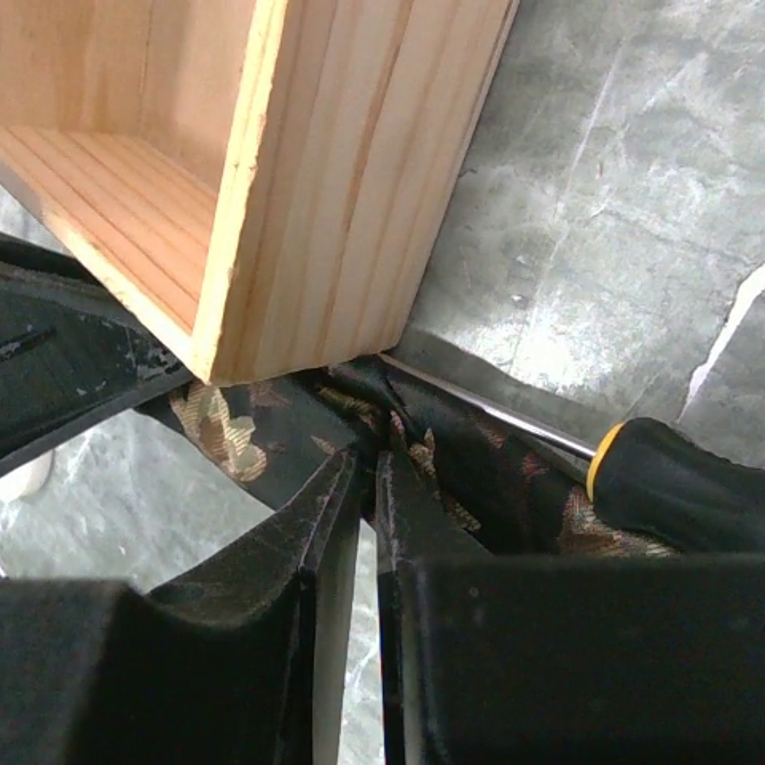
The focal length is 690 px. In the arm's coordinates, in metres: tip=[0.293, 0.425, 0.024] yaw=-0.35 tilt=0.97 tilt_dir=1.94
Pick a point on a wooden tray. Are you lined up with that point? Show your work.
Wooden tray: pixel (174, 102)
Spot straight below the gripper: (402, 455)
Offset right in the image ≈ -0.077 m
Offset up in the image ≈ 0.085 m
Image right, in the arm's axes = (cos(yaw), sin(yaw)) = (cos(-0.35), sin(-0.35)) = (0.939, -0.343)
Image up, in the arm's axes = (-sin(yaw), cos(yaw)) = (0.343, 0.939)
Move = offset right · image right + offset up · image up = -0.077 · (0.939, -0.343) + 0.085 · (0.343, 0.939) = (-0.043, 0.106) m
Target = tip + move = (0.293, 0.425) + (-0.043, 0.106) = (0.250, 0.531) m
Length of the move = √((-0.043)² + 0.106²) = 0.114 m
Lined up (within 0.02 m)? 0.114 ≥ 0.02, so no
